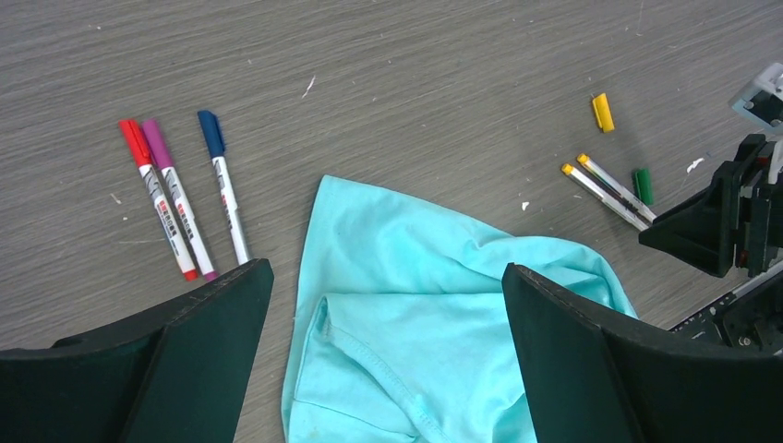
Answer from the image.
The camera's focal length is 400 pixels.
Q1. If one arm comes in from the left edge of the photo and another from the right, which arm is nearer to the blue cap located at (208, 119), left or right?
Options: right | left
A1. left

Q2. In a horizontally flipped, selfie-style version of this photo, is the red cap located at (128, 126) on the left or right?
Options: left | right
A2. right

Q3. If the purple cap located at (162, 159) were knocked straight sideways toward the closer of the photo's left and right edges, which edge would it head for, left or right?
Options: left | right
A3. left

